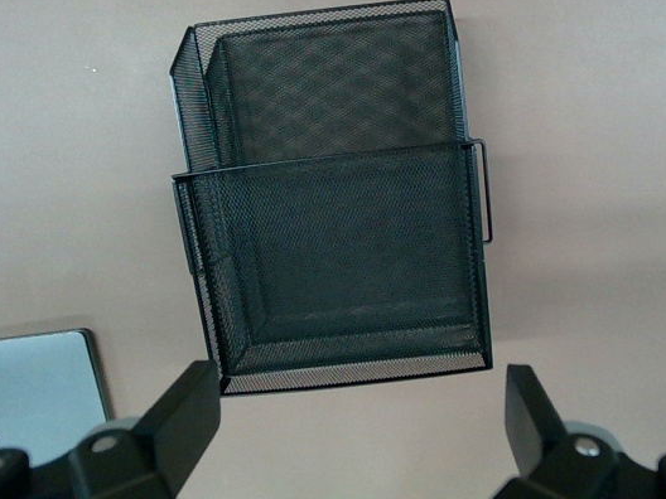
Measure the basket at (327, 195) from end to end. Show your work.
True size ≈ 37.3 cm
Edges: (312, 12), (353, 381)
Size in the image = sqrt((353 - 312)^2 + (381 - 12)^2) = 371 px
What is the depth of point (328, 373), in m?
0.435
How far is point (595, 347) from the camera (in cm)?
58.1
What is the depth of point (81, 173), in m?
0.549
